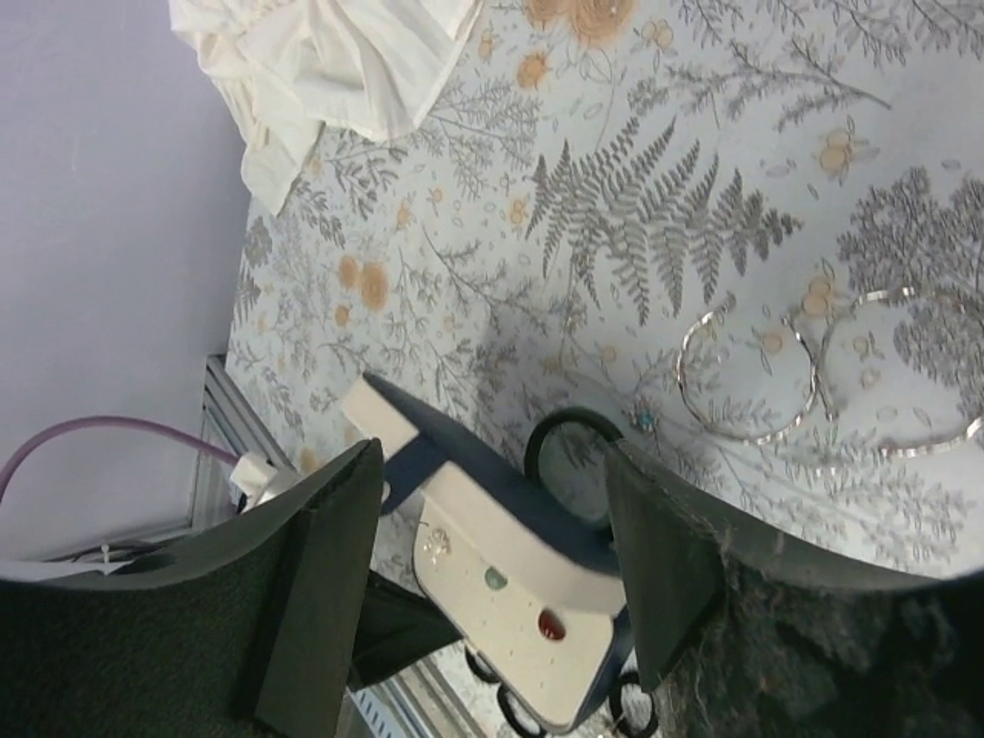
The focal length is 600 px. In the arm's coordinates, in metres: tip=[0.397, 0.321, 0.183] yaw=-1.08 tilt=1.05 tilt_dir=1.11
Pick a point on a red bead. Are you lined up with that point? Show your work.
Red bead: at (551, 629)
Where the gripper would land if it went straight down: (772, 391)
Offset right in the image ≈ -0.099 m
Offset up in the image ≈ -0.137 m
Image right, in the arm's axes = (cos(yaw), sin(yaw)) = (cos(-1.08), sin(-1.08)) = (0.471, -0.882)
Image up, in the arm's axes = (-sin(yaw), cos(yaw)) = (0.882, 0.471)
Move = offset right × image right + offset up × image up = -0.099 × (0.471, -0.882) + (-0.137) × (0.882, 0.471) = (-0.167, 0.023) m
New position = tip + move = (0.397, 0.321) + (-0.167, 0.023) = (0.230, 0.344) m
Length of the move = √((-0.167)² + 0.023²) = 0.169 m
Lined up (within 0.02 m)? 0.169 ≥ 0.02, so no
